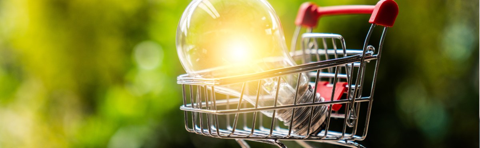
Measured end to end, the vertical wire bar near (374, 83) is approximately 6.0 centimeters.
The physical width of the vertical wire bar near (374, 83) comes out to 0.2 centimeters.
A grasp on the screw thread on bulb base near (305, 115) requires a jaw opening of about 2.5 centimeters.
